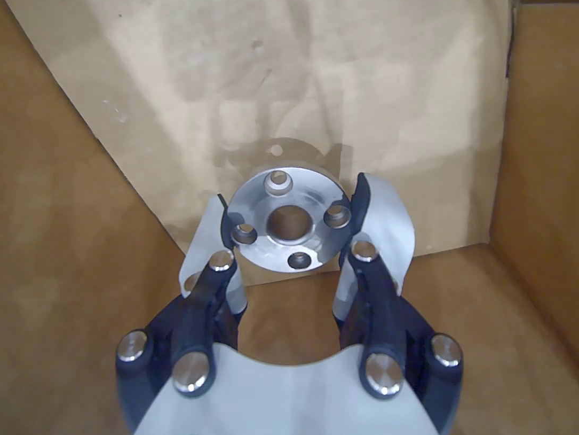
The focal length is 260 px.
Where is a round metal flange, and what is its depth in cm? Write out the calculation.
Location: (291, 215)
Endpoints: (231, 219), (349, 219)
Apparent size = 349 - 231 = 118 px
Real size ≈ 5.3 cm
Depth = focal length * real size / apparent size = 260 * 5.3 / 118 = 11.7 cm
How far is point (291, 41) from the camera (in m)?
0.110
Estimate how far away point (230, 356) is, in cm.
6.3
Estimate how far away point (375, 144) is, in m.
0.136
